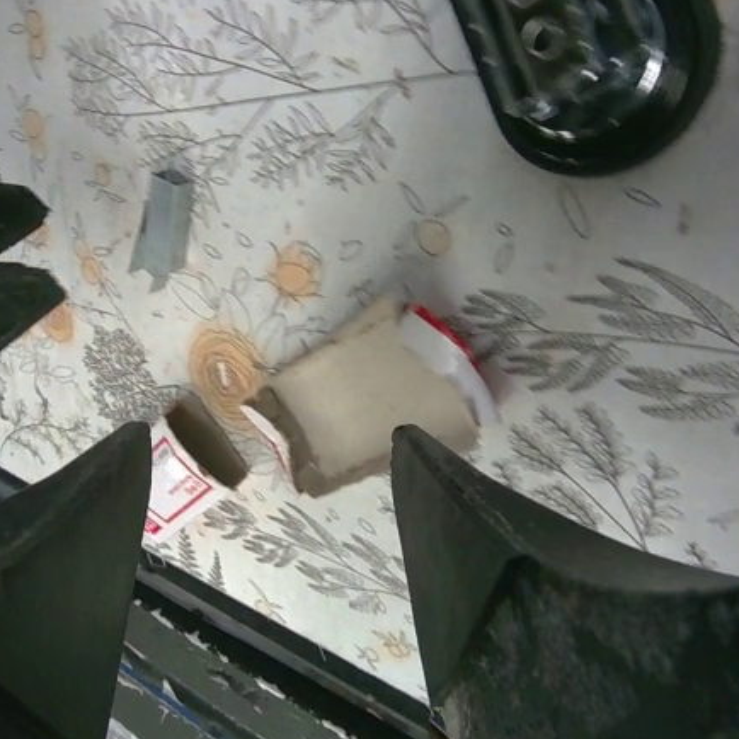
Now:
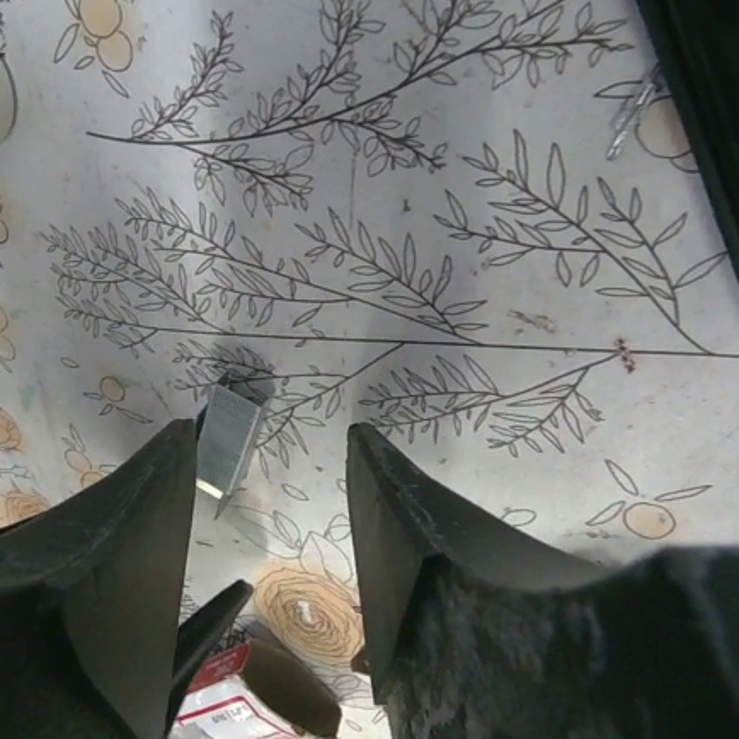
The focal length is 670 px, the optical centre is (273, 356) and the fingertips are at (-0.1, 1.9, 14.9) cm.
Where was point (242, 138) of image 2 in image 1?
out of view
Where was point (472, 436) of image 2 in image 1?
[317, 176]
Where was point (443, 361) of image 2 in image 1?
[295, 110]
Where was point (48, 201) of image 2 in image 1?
[67, 18]
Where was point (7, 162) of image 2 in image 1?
out of view
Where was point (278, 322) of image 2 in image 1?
[197, 95]
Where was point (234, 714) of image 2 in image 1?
[160, 457]
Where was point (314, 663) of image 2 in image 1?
[229, 428]
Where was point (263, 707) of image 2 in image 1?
[179, 449]
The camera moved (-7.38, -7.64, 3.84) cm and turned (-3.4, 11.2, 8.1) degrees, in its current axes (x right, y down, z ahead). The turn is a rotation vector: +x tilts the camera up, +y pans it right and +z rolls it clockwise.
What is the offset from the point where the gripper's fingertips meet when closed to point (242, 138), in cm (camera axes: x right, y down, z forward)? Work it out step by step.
Same point in image 1: out of view, so can't triangulate
Estimated depth ≈ 13.1 cm
Right of the camera = (x − centre x) × depth ÷ focal length = (242 − 273) × 13.1 ÷ 670 = -0.6 cm
Down from the camera = (y − centre y) × depth ÷ focal length = (138 − 356) × 13.1 ÷ 670 = -4.3 cm
Offset = (right, down, depth) − fingertips = (-0.6, -4.3, 13.1) − (-0.1, 1.9, 14.9) = (-0.5, -6.2, -1.8) cm
Between the fingers? no
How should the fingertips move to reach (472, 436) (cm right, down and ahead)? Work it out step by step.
Same point in image 1: (317, 176)
Lens distortion: small
Corrected for the turn = (317, 176) rotated by (3.4, -11.2, -8.1) degrees = (156, 135)
Disparity in x = 156 − 472 = -316 px
Pixels from centre = 156 − 273 = -117 px
Depth = (focal length × move right − pixels from centre × move ahead) ÷ disparity = (670 × (-7.38) − (-117) × 3.84) ÷ (-316) = (-4944.6 − (-449.28)) ÷ (-316) = -4495.32 ÷ (-316) = 14.2 cm
Right of the camera = (x − centre x) × depth ÷ focal length = (472 − 273) × 14.2 ÷ 670 = 4.2 cm
Down from the camera = (y − centre y) × depth ÷ focal length = (436 − 356) × 14.2 ÷ 670 = 1.7 cm
Offset = (right, down, depth) − fingertips = (4.2, 1.7, 14.2) − (-0.1, 1.9, 14.9) = (4.3, -0.2, -0.7) cm
Between the fingers? maybe
